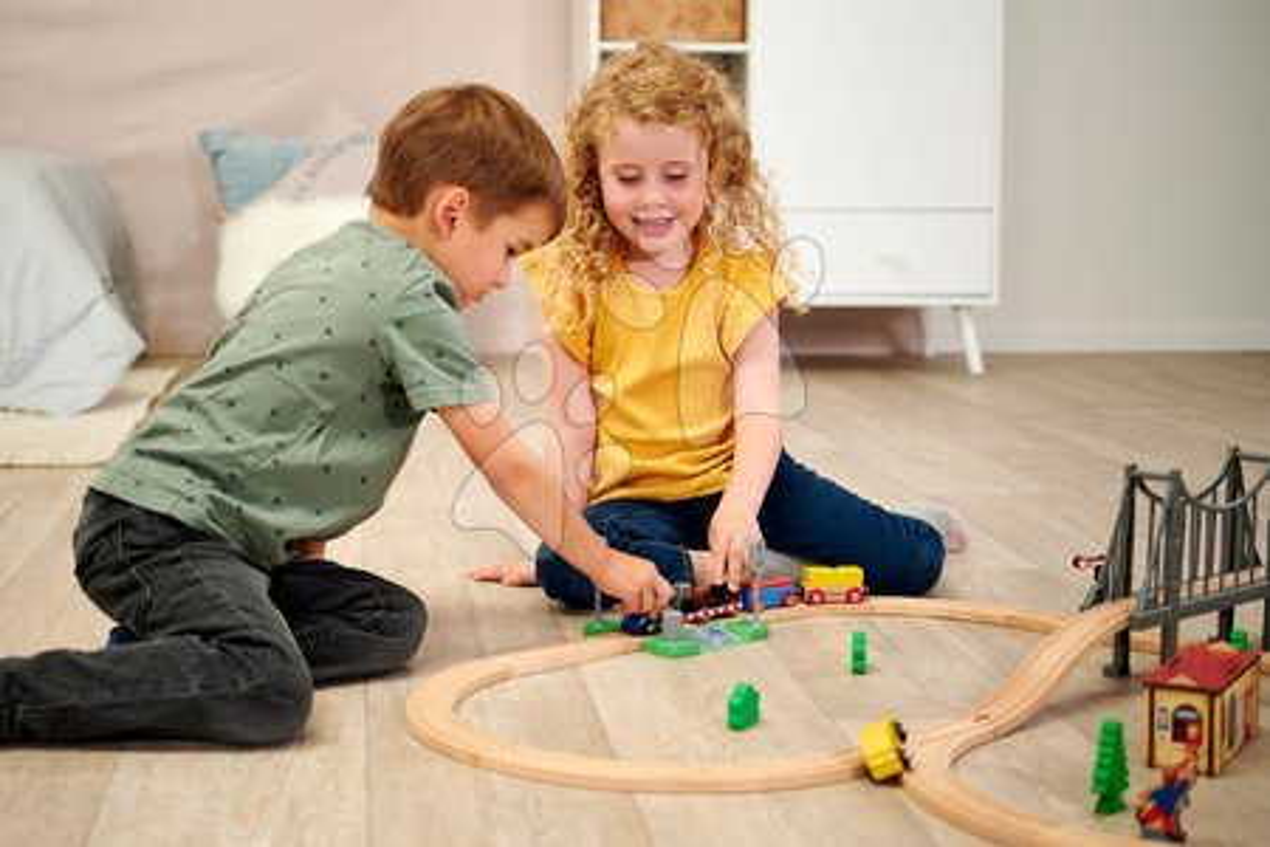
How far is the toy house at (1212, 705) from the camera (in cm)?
132.6
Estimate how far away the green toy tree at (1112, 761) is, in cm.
124.2
